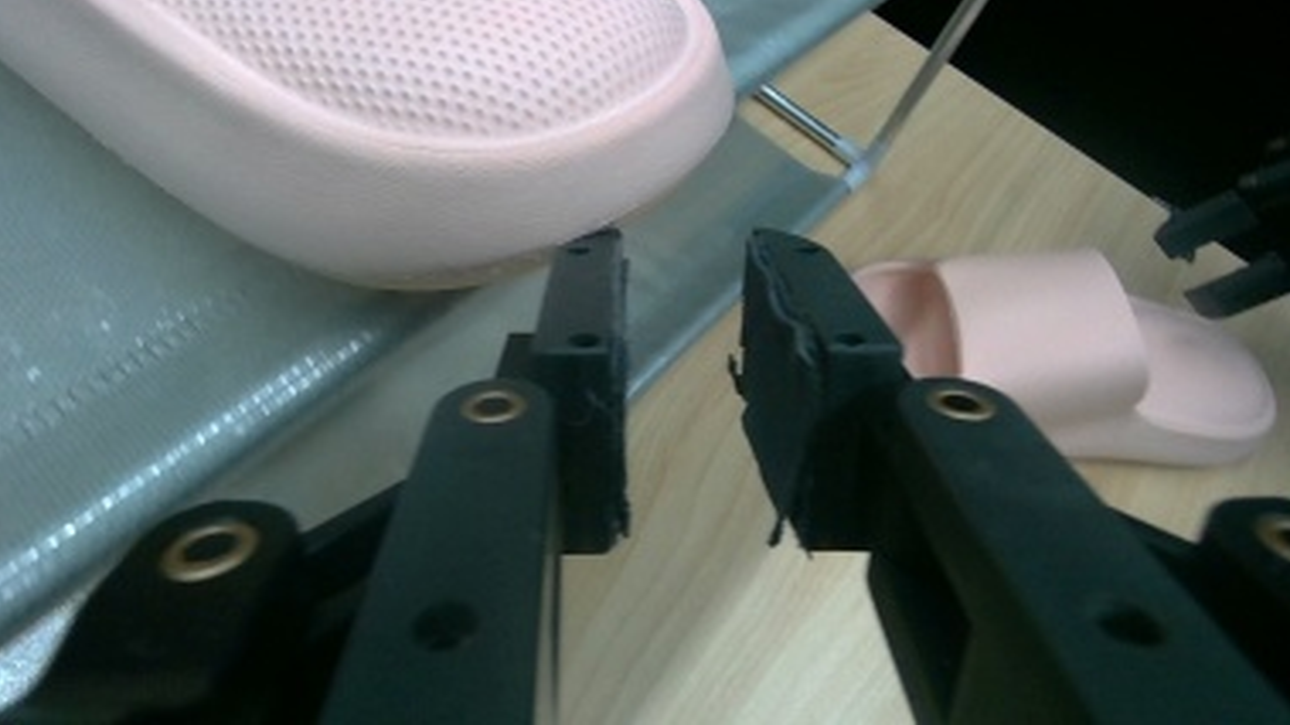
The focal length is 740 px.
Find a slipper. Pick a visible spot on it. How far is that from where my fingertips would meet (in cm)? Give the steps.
Where the fingertips would meet: pixel (669, 284), depth ≈ 10.8 cm
Slipper: pixel (1131, 376), depth ≈ 30.7 cm
Ahead = object depth − fingertip depth = 30.7 − 10.8 = 19.9 cm
Right of the fingertips ≈ 20.2 cm
Down from the fingertips ≈ 2.9 cm
Distance = √(ahead² + right² + down²) = √(19.9² + 20.2² + 2.9²) = 28.5 cm
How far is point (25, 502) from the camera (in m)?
0.095
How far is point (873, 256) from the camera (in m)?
0.414
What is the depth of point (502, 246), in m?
0.113
